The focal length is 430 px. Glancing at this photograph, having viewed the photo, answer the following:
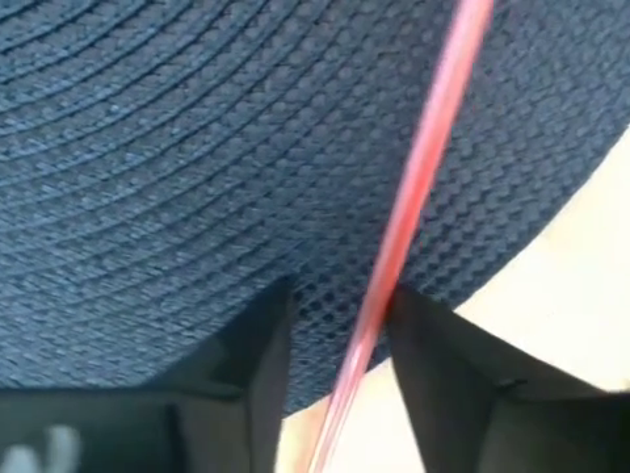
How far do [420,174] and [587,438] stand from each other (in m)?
0.057

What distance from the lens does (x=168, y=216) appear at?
10.4 centimetres

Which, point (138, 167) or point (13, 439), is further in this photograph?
point (138, 167)

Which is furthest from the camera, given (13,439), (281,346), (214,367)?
(281,346)

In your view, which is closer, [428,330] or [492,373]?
[492,373]

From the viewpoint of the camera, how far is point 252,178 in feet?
0.326

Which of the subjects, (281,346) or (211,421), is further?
(281,346)

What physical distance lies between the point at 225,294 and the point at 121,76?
5.8cm

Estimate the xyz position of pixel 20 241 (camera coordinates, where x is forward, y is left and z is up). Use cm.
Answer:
(10.2, 7.4, -0.1)

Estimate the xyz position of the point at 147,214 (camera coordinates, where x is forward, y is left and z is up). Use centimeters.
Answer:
(10.4, 4.2, 0.5)

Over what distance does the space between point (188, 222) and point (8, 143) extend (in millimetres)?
45

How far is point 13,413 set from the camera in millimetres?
33

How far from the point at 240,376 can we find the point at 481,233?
66mm

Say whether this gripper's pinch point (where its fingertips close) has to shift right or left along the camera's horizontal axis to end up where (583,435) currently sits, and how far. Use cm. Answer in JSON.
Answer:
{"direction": "right", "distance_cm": 2.1}

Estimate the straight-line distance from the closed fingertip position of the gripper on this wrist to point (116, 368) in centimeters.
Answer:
6.6

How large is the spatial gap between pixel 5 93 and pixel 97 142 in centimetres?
2.2

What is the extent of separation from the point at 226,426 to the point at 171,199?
6.6cm

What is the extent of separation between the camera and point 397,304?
104 mm

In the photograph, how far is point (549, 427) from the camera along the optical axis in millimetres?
51

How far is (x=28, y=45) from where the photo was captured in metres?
0.090

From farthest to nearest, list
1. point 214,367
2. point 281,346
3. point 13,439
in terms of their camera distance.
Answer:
point 281,346, point 214,367, point 13,439

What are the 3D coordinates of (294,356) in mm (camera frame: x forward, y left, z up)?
(109, 5, -31)

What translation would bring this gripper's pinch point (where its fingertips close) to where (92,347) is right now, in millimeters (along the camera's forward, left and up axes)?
(3, 68, -13)

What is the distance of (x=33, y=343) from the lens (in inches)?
4.32

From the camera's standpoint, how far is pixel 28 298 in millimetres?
107

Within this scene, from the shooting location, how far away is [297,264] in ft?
0.359
